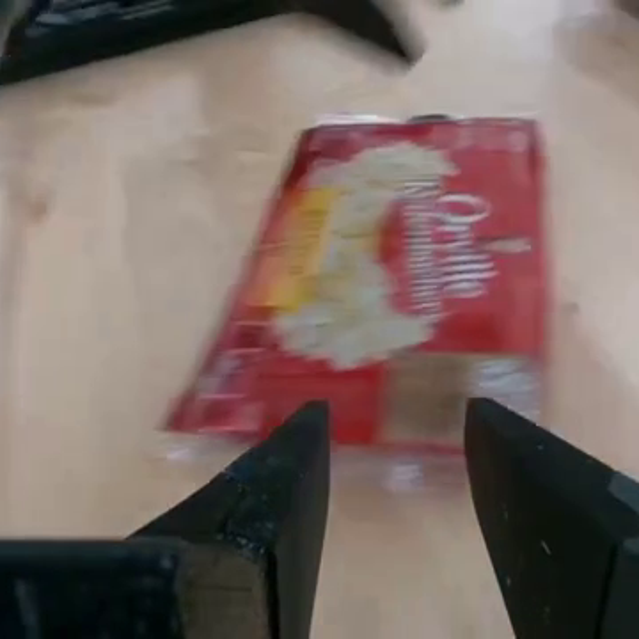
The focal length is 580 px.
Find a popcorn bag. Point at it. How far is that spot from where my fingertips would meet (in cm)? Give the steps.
Where the fingertips would meet: pixel (398, 421), depth ≈ 10.9 cm
Popcorn bag: pixel (386, 311), depth ≈ 17.1 cm
Ahead = object depth - fingertip depth = 17.1 - 10.9 = 6.2 cm
Right of the fingertips ≈ 0.2 cm
Down from the fingertips ≈ -2.2 cm
Straight-line distance = sqrt(ahead^2 + right^2 + down^2) = sqrt(6.2^2 + 0.2^2 + (-2.2)^2) = 6.6 cm
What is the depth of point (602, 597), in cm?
6.1
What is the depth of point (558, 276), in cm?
19.7
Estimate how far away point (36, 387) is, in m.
0.19
